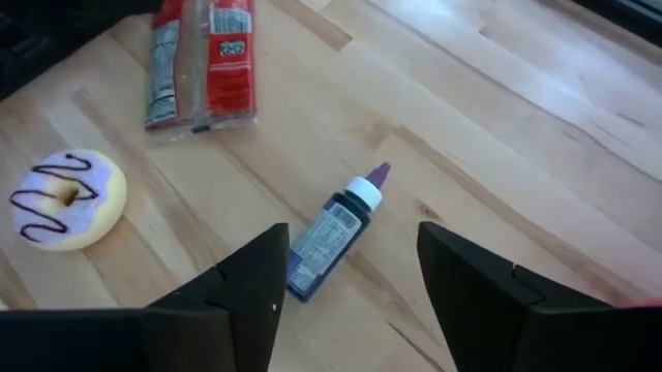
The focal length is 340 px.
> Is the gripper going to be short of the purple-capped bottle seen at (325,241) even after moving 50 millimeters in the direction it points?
Yes.
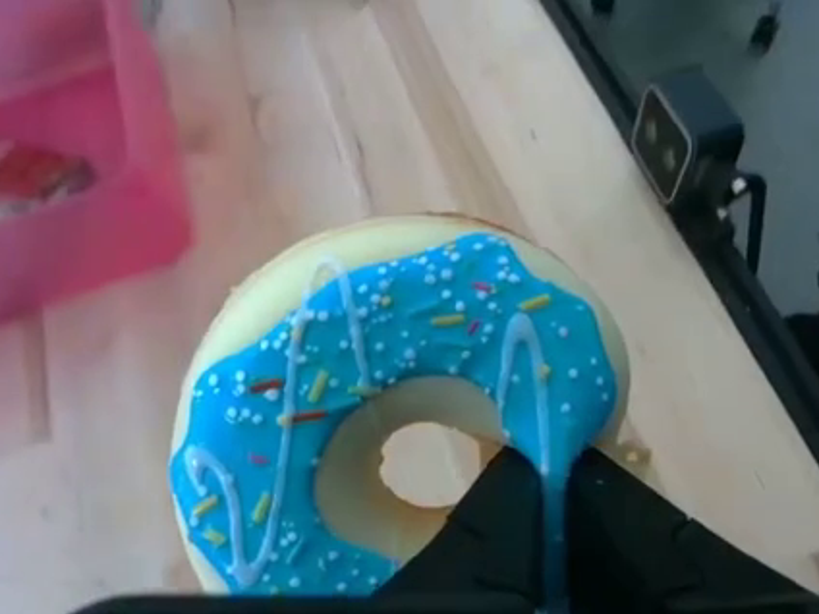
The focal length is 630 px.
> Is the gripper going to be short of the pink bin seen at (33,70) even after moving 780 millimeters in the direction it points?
No.
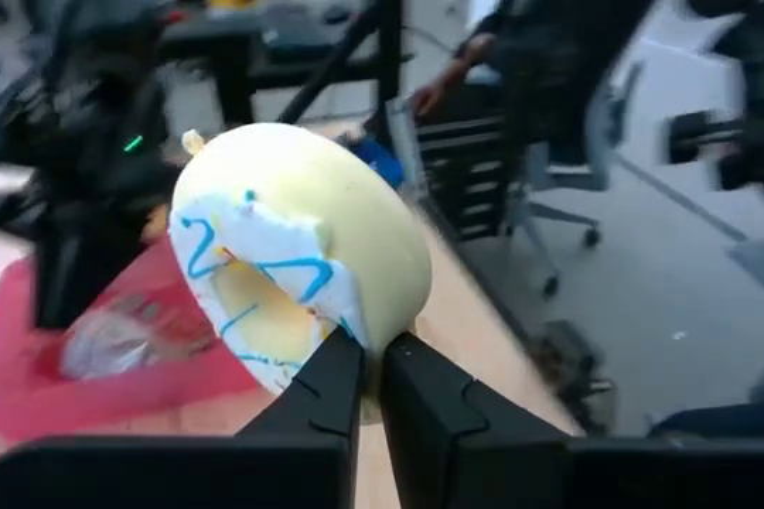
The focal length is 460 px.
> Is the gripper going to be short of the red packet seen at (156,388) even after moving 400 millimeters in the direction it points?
No.
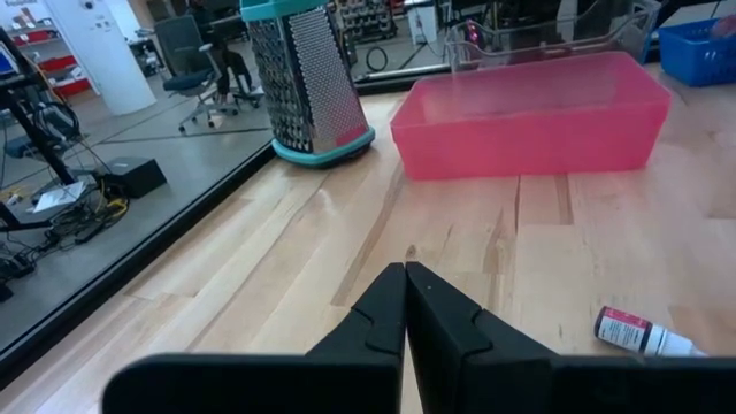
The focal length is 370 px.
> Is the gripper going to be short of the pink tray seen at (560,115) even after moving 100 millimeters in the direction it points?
Yes.
